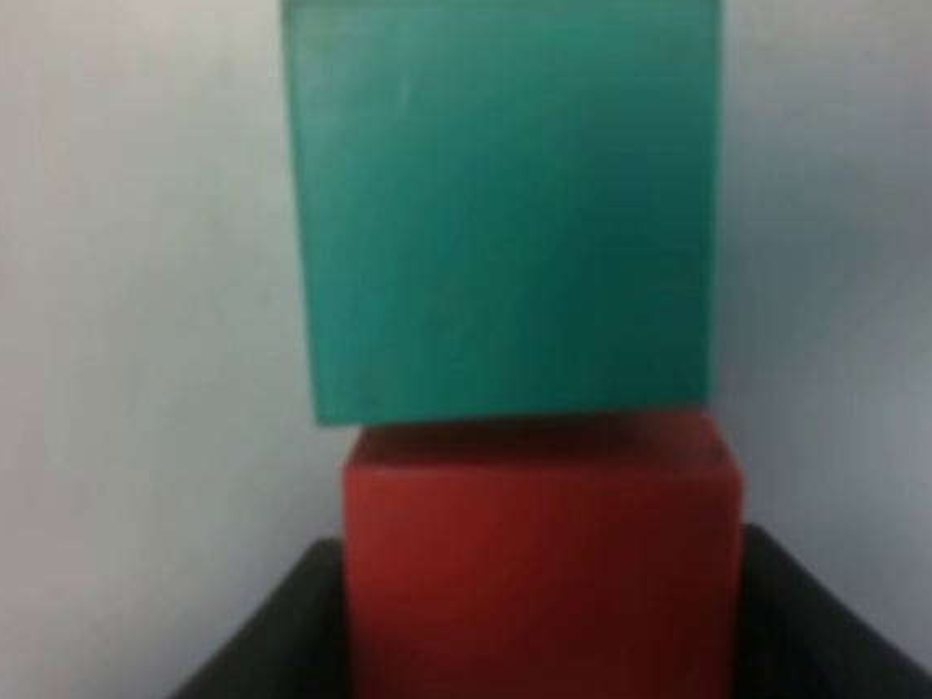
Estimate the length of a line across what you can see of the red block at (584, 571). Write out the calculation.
True size ≈ 4.1 cm
Edge pixels: (346, 571), (737, 571)
Apparent size = 737 - 346 = 391 px
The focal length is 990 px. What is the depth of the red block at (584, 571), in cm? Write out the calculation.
Distance from the camera = focal length * true size / apparent size = 990 * 4.1 / 391 = 10.4 cm
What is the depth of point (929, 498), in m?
0.150
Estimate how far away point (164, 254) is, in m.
0.128
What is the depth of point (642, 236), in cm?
9.7
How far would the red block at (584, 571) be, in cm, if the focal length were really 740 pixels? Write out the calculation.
Distance from the camera = focal length * true size / apparent size = 740 * 4.1 / 391 = 7.8 cm
